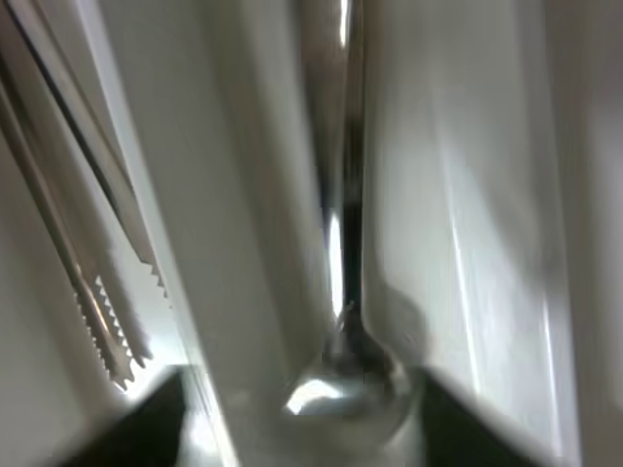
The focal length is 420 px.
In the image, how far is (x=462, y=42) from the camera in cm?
14.0

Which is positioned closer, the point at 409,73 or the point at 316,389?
the point at 409,73

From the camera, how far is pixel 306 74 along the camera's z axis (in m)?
0.15

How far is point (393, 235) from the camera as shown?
6.49 inches

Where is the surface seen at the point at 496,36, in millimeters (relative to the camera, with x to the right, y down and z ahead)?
(61, -65, 139)

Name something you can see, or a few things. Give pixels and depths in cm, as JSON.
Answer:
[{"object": "metal spoon", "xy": [343, 376], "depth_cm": 16.7}]

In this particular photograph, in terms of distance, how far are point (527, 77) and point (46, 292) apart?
20.6cm

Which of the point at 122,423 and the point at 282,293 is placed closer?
the point at 122,423

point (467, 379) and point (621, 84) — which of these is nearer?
point (621, 84)

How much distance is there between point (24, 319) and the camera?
173 millimetres

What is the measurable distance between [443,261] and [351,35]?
0.09 m

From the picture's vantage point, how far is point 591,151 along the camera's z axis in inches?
5.74

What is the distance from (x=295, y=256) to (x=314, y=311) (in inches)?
0.93

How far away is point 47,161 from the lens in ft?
0.54

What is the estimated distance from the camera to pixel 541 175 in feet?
0.48

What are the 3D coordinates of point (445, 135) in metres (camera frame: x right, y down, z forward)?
(0.048, -0.035, 0.151)

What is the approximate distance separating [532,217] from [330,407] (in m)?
0.11

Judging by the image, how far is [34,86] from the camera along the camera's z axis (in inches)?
6.22
